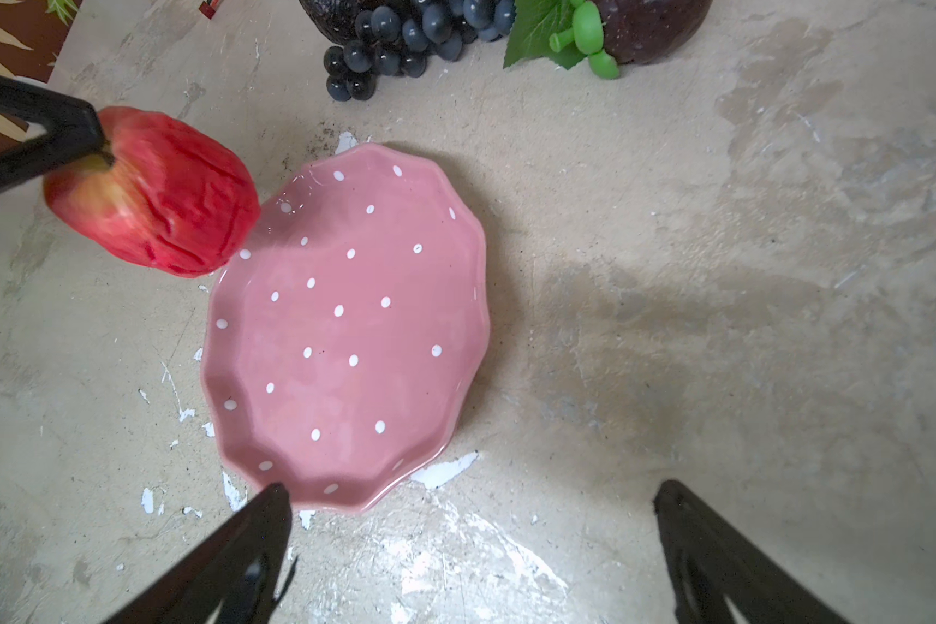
(1) For the dark brown fruit at x=651, y=13 to have a larger x coordinate than the red apple at x=163, y=199, which way must the x-axis increase across the image: right or left?
Solution: Right.
(2) Which way should the wrist shift in the image, right or left, to go from hovering above the dark brown fruit at x=651, y=13 to hovering above the red apple at x=163, y=199?
Solution: Left.
